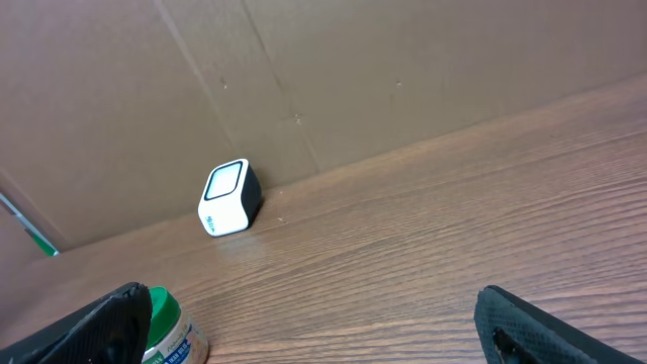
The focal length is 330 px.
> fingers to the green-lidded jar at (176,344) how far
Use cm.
It's 28.3 centimeters.
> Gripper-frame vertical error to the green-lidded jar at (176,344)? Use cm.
Move the gripper 20.0 centimeters down.
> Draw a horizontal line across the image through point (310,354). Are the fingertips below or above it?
In the image, the fingertips are above point (310,354).
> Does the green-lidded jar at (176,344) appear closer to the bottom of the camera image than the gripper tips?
Yes.
